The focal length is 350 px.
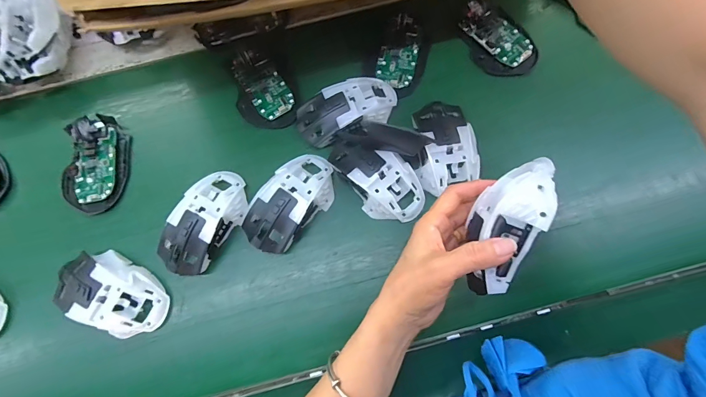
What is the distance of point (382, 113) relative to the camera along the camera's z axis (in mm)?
386

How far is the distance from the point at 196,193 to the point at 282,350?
0.19 meters

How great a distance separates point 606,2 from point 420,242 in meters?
0.20

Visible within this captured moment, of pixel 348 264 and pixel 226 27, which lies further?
pixel 226 27

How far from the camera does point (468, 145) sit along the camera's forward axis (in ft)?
1.19

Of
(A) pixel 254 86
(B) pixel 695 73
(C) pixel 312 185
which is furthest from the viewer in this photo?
(A) pixel 254 86

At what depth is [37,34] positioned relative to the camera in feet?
1.29

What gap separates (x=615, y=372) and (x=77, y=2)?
482 mm

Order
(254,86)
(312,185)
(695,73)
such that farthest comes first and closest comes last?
(254,86), (312,185), (695,73)

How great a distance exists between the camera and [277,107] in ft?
1.34

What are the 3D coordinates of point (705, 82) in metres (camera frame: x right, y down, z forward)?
(0.210, -0.069, 0.207)

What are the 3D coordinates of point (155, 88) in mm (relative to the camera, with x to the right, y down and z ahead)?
(-247, -137, 435)

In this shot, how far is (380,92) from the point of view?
40.1 cm

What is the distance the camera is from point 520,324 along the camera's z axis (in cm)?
34.8

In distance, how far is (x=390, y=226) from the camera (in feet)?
1.22

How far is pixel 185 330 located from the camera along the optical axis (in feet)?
1.19

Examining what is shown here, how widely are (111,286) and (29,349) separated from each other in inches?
4.77

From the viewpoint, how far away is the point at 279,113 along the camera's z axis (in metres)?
0.41

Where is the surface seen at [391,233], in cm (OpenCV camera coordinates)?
(4.1, 3.8, 37.0)

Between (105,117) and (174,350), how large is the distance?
0.28 metres

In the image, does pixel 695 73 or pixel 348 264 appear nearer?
pixel 695 73

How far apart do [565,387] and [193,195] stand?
36.6 centimetres

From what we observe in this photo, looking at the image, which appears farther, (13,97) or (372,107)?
(13,97)
